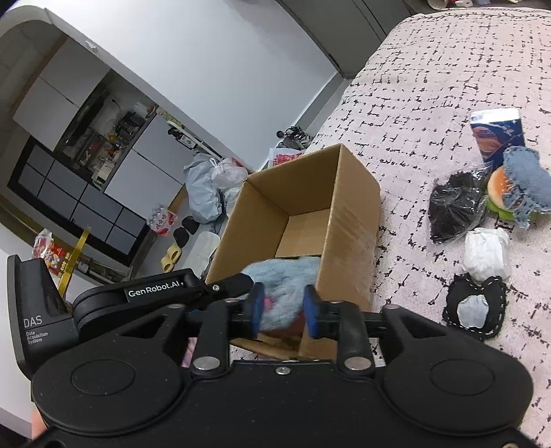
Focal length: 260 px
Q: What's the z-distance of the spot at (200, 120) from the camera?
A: 114.8 cm
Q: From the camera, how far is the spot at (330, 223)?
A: 19.1 cm
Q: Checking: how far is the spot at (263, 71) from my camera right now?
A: 121.6 cm
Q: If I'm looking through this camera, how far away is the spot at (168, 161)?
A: 216.9 cm
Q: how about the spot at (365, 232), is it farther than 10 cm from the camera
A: yep
